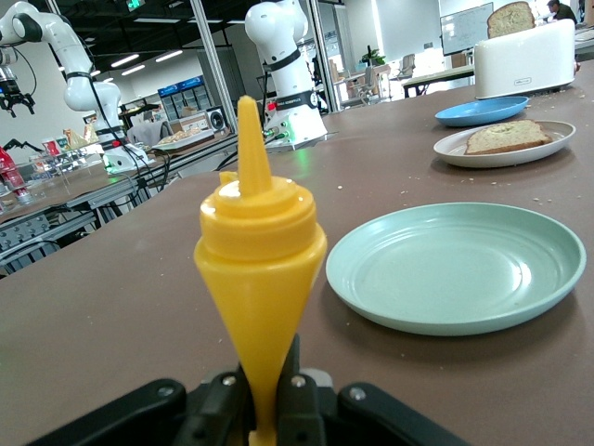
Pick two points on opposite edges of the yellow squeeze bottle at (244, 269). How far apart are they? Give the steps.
True size ≈ 3.6 cm
Edges: (194, 257), (311, 287)
Size in pixels = sqrt((311 - 194)^2 + (287 - 257)^2) = 121 px
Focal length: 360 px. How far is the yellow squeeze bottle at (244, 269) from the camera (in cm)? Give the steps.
Depth = focal length * true size / size in pixels = 360 * 3.6 / 121 = 10.7 cm
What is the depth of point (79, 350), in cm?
34.3
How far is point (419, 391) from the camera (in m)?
0.211
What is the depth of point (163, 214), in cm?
73.6
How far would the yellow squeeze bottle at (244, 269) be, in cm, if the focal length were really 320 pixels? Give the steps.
Depth = focal length * true size / size in pixels = 320 * 3.6 / 121 = 9.5 cm
